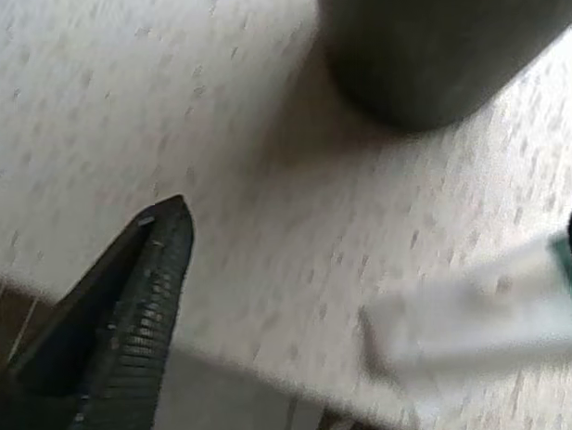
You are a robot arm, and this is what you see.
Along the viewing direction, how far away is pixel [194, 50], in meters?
0.200 meters

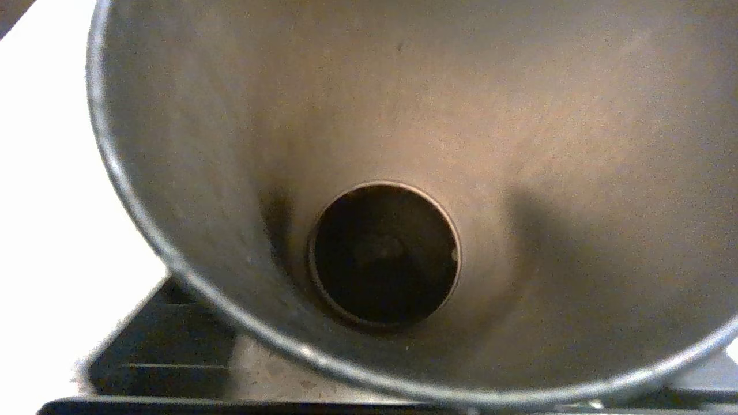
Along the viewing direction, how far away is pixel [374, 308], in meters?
0.111 meters

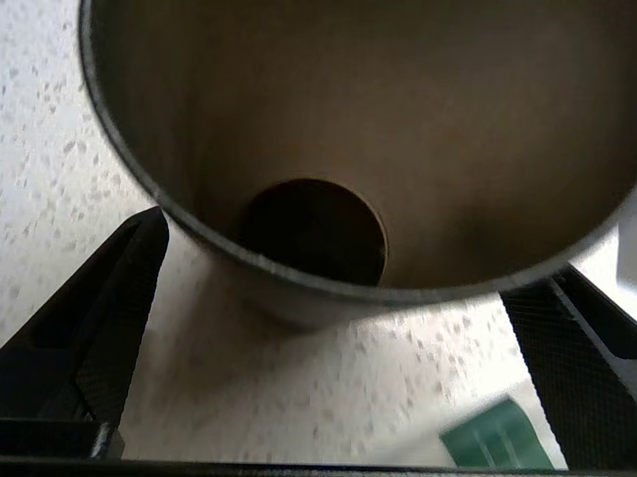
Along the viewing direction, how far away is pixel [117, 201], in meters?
0.160 meters

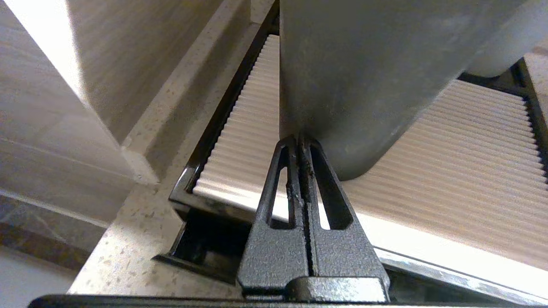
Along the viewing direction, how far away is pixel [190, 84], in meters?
0.228 meters

